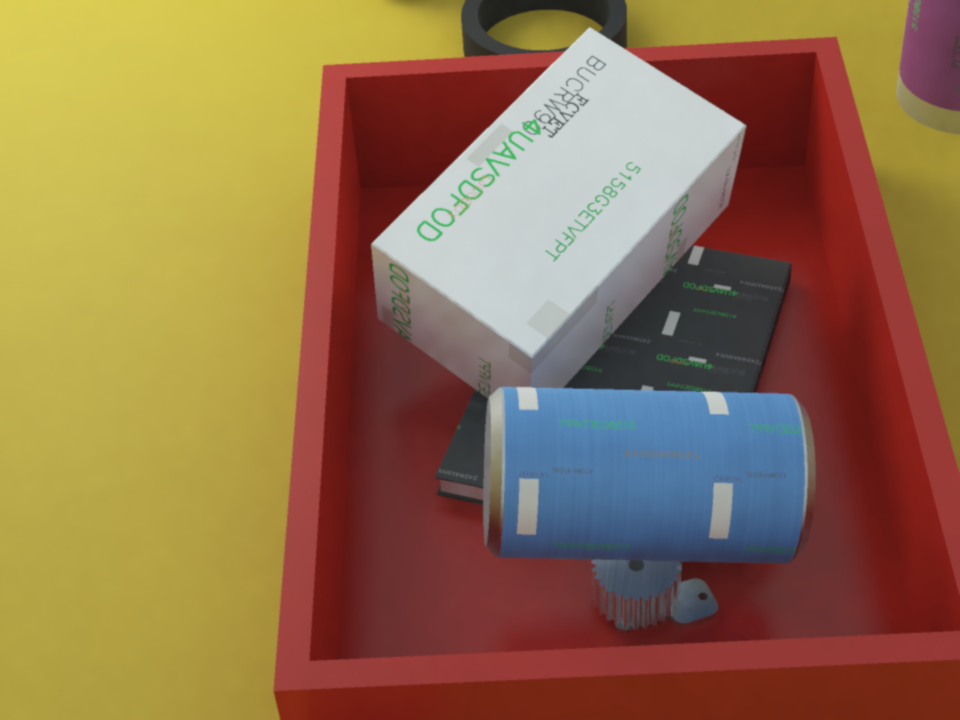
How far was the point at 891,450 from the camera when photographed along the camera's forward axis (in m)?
0.746

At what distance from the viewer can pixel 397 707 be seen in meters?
0.634

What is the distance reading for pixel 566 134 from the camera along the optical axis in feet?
2.590

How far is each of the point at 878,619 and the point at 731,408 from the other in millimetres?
121

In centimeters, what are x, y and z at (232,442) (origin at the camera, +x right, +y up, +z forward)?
(-11.4, -3.8, 81.5)

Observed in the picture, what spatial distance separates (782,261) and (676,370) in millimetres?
92

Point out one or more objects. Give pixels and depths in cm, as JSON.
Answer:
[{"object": "box", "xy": [556, 220], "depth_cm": 76.7}]

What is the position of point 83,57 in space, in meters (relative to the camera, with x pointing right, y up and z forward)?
(-0.235, 0.179, 1.043)

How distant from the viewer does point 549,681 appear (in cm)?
62.4

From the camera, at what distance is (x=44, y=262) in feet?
2.995

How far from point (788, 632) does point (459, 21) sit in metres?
0.475

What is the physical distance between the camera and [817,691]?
0.631 meters

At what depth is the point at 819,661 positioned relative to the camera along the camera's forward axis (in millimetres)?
621

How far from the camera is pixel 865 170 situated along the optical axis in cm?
81.2

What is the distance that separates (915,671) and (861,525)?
139mm

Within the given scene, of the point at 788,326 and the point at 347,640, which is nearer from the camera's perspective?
the point at 347,640

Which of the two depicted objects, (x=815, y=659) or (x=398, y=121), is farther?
(x=398, y=121)

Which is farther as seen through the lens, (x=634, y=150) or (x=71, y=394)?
(x=71, y=394)
